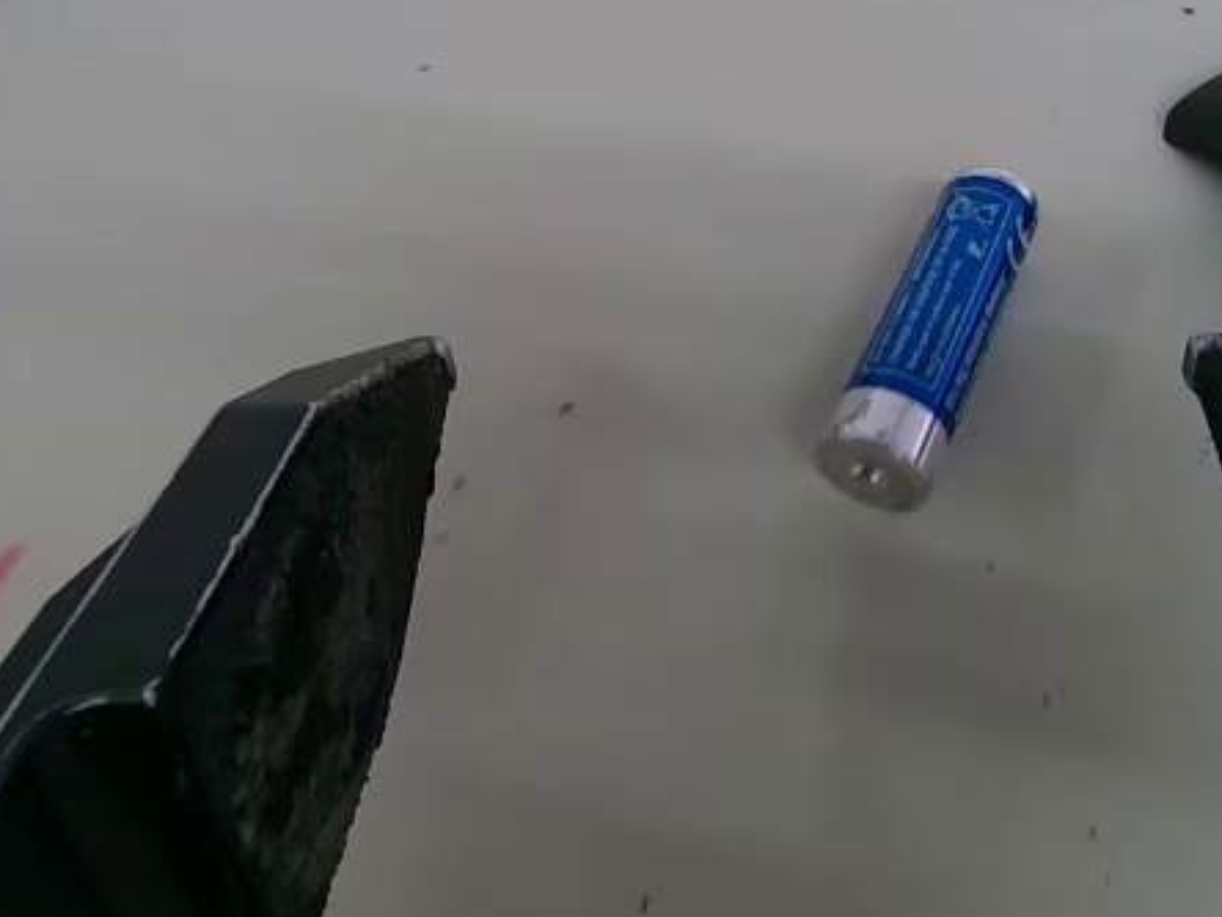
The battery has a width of 0.5 in.
